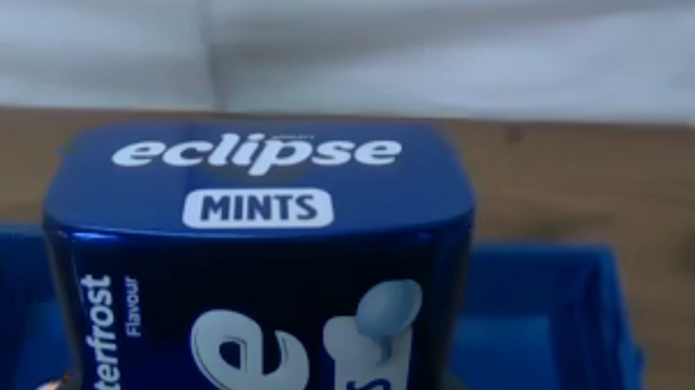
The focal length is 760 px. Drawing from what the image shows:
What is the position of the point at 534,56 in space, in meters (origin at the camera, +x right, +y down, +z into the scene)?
(0.098, -0.074, 0.408)

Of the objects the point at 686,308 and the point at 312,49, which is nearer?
the point at 312,49

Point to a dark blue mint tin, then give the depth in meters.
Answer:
(264, 315), 0.064 meters

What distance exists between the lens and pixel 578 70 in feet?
1.375

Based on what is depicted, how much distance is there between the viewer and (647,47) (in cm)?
40.3

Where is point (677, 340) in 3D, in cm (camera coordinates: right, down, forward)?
(17.7, 7.8, 43.3)

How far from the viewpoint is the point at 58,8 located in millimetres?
372

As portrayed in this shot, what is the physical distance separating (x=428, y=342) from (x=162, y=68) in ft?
1.232

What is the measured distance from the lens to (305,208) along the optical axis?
6.4cm

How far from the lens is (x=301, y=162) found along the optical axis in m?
0.070

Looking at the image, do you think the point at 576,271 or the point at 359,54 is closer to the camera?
the point at 576,271

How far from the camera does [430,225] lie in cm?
6.3

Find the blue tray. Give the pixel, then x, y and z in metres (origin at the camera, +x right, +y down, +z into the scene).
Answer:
[596, 381], at (0.112, 0.084, 0.362)

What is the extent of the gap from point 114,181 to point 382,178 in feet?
0.078

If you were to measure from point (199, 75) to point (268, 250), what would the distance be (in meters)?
0.375

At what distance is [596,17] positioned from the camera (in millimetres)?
380

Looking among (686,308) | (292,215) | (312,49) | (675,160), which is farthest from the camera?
(675,160)

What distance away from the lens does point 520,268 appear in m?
0.374
